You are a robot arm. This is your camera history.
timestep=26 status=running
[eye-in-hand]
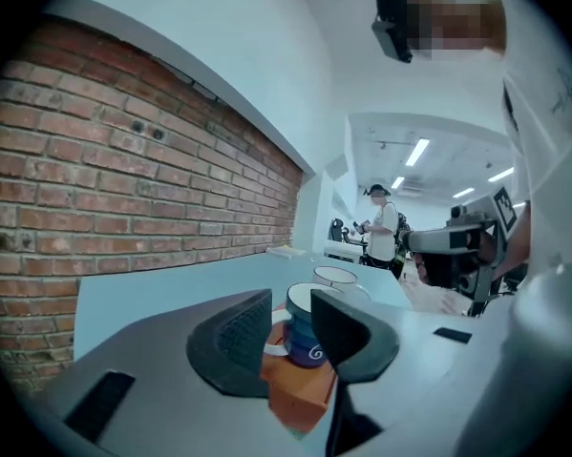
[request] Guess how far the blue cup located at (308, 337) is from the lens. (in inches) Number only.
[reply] 4.8
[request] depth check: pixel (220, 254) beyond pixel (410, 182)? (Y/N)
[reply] N
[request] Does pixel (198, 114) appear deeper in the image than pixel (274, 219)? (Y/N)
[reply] N
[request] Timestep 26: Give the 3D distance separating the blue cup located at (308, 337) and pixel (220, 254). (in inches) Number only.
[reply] 23.4
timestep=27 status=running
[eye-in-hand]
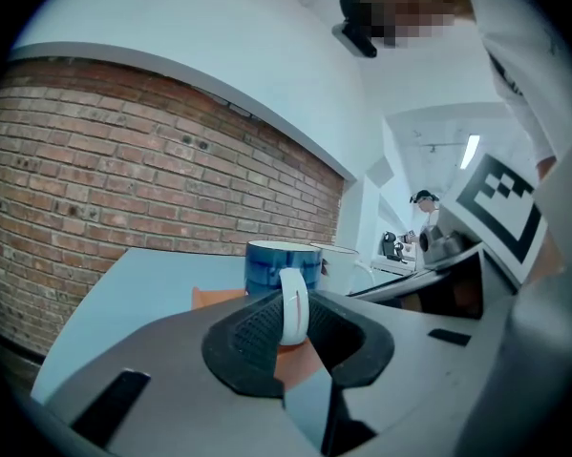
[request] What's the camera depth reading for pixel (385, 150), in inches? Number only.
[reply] 35.7
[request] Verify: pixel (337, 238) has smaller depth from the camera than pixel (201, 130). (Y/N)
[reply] N
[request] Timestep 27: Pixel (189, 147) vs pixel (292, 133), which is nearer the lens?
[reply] pixel (189, 147)
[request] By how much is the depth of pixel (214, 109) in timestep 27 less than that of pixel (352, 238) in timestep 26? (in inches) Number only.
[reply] 115.0
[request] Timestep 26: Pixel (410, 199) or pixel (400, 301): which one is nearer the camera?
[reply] pixel (400, 301)
